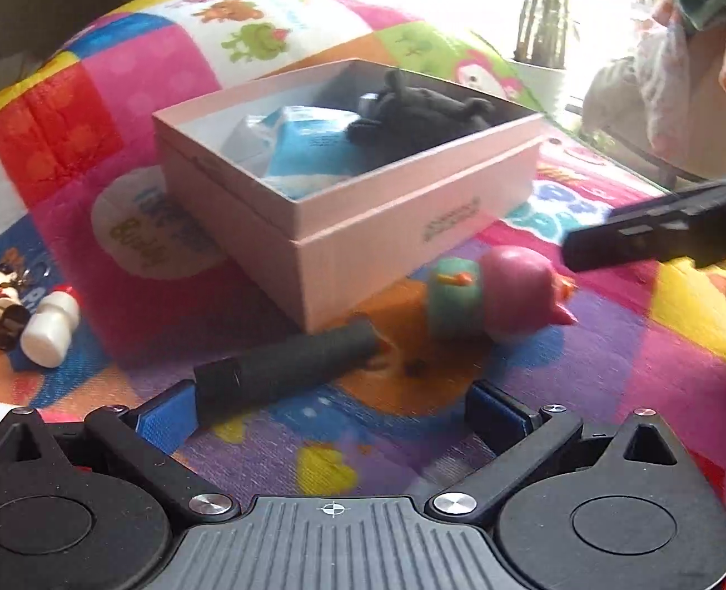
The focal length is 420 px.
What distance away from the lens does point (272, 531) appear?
55 mm

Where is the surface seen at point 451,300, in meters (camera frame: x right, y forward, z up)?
(0.038, 0.173, -0.002)

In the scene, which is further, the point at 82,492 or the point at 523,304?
the point at 523,304

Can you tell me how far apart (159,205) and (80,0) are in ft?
3.167

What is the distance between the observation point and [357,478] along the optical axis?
13.8 centimetres

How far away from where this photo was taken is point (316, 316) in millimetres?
188

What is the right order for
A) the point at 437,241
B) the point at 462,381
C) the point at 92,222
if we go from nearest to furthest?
the point at 462,381 → the point at 437,241 → the point at 92,222

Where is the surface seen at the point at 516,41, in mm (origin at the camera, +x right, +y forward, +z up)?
(698, 1488, 1095)

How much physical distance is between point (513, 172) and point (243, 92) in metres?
0.217

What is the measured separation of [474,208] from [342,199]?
4.03 inches

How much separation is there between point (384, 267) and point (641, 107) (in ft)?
3.197

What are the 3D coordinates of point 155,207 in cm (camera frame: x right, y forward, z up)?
(-15.9, 28.6, 6.7)

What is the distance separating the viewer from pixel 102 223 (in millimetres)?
270

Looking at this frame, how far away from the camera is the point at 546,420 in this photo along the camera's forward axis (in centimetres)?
9.7

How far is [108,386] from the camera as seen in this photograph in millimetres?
166

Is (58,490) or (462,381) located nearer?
(58,490)

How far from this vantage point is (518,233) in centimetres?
25.5

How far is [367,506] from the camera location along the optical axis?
0.206ft

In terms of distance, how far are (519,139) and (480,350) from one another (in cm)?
14.0

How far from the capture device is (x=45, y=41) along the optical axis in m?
0.577

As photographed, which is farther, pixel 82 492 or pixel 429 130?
pixel 429 130

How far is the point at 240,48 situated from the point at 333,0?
166 mm

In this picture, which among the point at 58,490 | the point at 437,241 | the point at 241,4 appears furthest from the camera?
the point at 241,4
